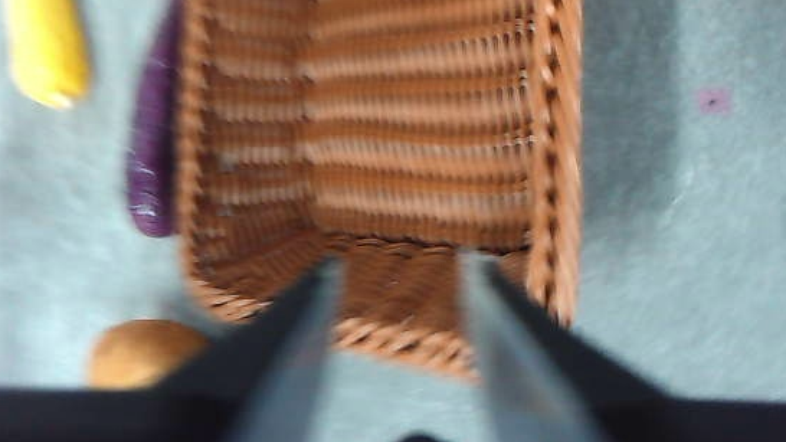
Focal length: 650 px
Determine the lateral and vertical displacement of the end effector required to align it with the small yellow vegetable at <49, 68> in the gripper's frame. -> Shift 25 centimeters left and 4 centimeters down.
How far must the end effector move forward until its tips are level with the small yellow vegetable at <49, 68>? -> Around 33 centimeters to go.
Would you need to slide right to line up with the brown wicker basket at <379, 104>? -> No.
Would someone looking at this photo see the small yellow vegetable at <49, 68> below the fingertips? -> No.
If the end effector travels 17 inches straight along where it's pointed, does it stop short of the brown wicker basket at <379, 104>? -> No.
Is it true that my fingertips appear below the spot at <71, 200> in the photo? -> Yes.
